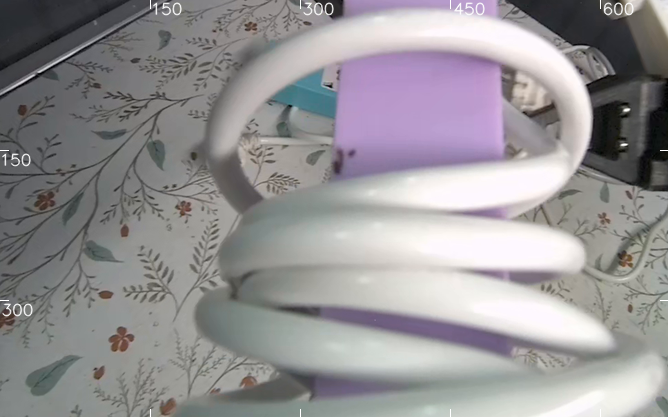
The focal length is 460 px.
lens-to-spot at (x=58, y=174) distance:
0.442 meters.
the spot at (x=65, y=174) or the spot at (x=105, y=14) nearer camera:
The spot at (x=65, y=174).
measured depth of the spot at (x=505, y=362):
0.065 meters.
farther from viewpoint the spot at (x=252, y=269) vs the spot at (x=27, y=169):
The spot at (x=27, y=169).
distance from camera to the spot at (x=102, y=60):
0.494 meters.
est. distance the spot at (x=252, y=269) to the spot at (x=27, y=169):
0.442 meters.
